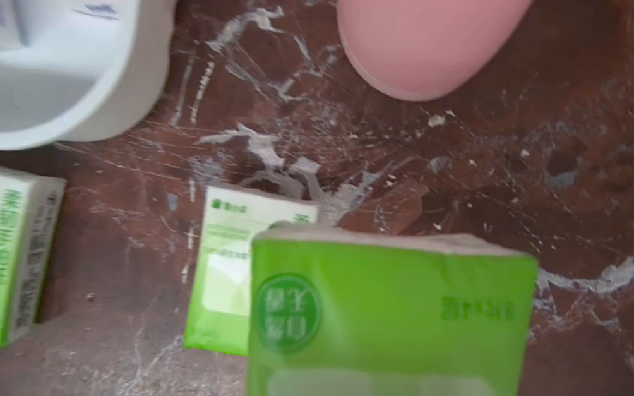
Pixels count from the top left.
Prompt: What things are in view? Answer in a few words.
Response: Green and white packs, a white container, a rounded pink object

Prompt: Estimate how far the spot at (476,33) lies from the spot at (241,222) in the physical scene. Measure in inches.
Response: Straight-line distance, the spot at (241,222) to the spot at (476,33): 5.0 inches.

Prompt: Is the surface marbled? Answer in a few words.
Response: Yes, it's marbled.

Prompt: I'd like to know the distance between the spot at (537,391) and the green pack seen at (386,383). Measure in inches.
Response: The real-world distance between the spot at (537,391) and the green pack seen at (386,383) is approximately 8.1 inches.

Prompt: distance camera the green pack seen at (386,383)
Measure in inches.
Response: The camera is separated from the green pack seen at (386,383) by 2.8 inches.

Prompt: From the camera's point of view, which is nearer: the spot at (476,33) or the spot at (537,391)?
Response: Of the spot at (476,33) and the spot at (537,391), the lower depth value goes to the spot at (476,33).

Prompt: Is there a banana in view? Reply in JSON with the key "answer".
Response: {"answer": "no"}

